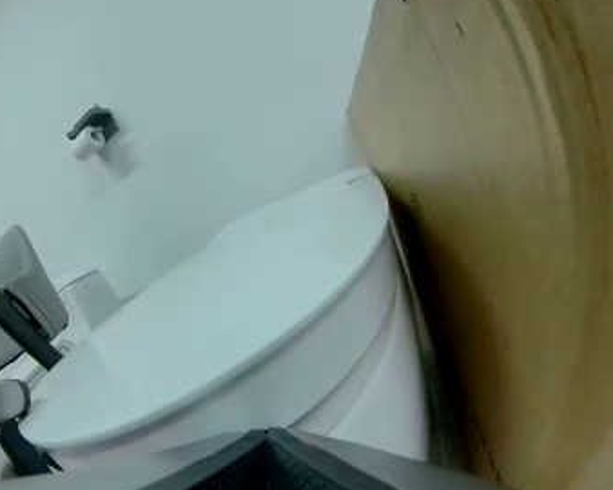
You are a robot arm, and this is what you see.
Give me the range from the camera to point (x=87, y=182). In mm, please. I'd say 930 mm.
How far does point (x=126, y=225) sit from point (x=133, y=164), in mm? My estimate is 258 mm.
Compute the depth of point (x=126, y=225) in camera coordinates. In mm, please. Looks like 980 mm.
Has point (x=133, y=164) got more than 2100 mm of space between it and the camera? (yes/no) No
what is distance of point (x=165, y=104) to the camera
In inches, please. 32 in, roughly.
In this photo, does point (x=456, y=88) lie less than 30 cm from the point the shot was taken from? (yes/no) Yes
